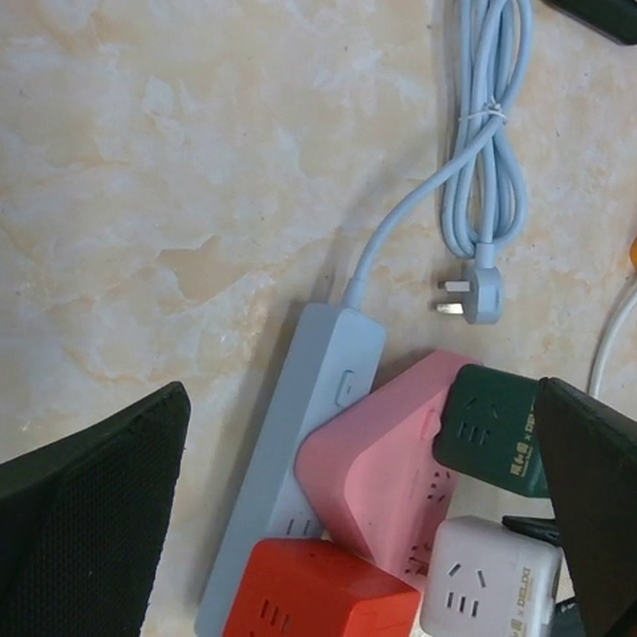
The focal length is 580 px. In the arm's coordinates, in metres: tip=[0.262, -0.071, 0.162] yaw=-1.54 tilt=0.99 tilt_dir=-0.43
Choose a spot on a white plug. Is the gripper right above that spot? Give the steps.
White plug: pixel (494, 567)
Spot straight below the gripper: (189, 352)
Offset right in the image ≈ 0.122 m
Offset up in the image ≈ -0.104 m
Image right, in the arm's axes = (cos(yaw), sin(yaw)) = (cos(-1.54), sin(-1.54)) = (0.031, -1.000)
Image up, in the arm's axes = (-sin(yaw), cos(yaw)) = (1.000, 0.031)
Move = offset right × image right + offset up × image up = 0.122 × (0.031, -1.000) + (-0.104) × (1.000, 0.031) = (-0.100, -0.125) m
New position = tip + move = (0.262, -0.071) + (-0.100, -0.125) = (0.162, -0.196) m
Length of the move = √((-0.100)² + (-0.125)²) = 0.160 m
Lined up (within 0.02 m)? 0.160 ≥ 0.02, so no
